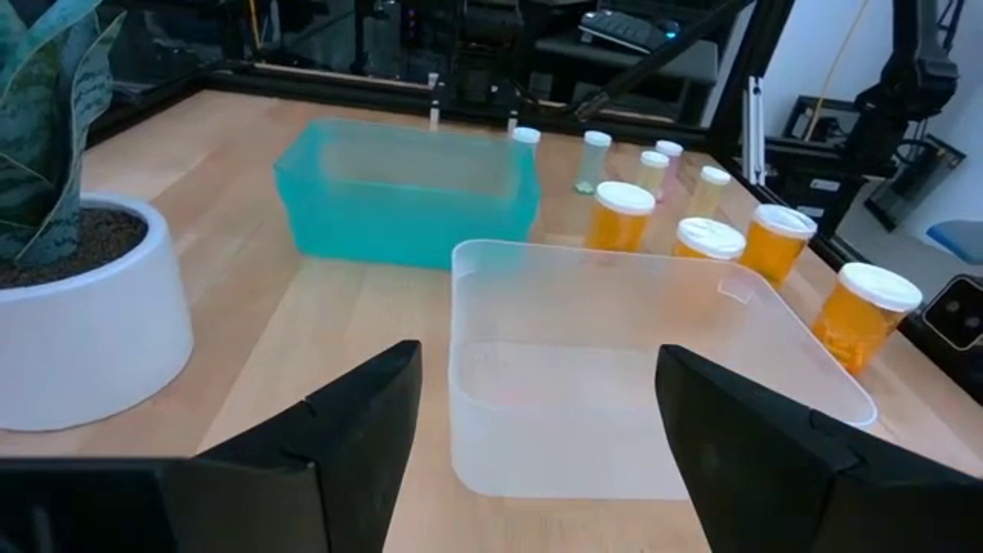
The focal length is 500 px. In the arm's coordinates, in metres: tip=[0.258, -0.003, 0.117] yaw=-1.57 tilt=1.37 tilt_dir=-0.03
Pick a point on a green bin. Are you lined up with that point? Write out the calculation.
Green bin: at (407, 191)
Where the gripper would land if lowered straight down: below the image
Offset right in the image ≈ -0.063 m
Offset up in the image ≈ 0.242 m
Image right, in the arm's axes = (cos(yaw), sin(yaw)) = (cos(-1.57), sin(-1.57)) = (0.001, -1.000)
Image up, in the arm's axes = (-sin(yaw), cos(yaw)) = (1.000, 0.001)
Move = offset right · image right + offset up · image up = -0.063 · (0.001, -1.000) + 0.242 · (1.000, 0.001) = (0.242, 0.063) m
Target = tip + move = (0.258, -0.003) + (0.242, 0.063) = (0.500, 0.060) m
Length of the move = √(0.242² + 0.063²) = 0.250 m
Lined up (within 0.02 m)? 0.250 ≥ 0.02, so no
